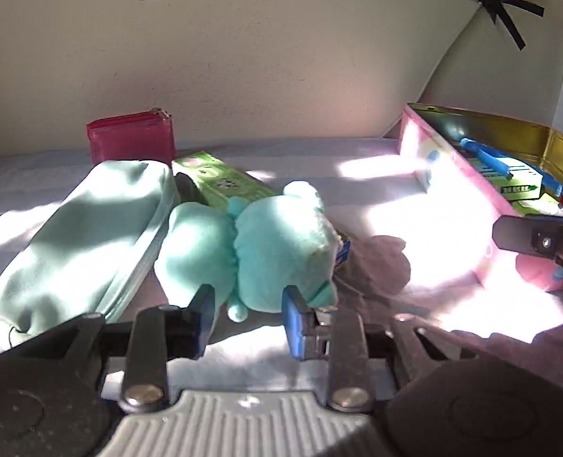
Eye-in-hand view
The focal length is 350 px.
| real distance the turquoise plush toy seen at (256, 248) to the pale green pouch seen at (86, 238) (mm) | 152 |
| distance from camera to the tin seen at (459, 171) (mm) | 298 |
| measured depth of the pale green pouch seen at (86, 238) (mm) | 249 |
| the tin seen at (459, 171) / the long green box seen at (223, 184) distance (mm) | 221 |
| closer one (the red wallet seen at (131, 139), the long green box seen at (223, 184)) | long green box |
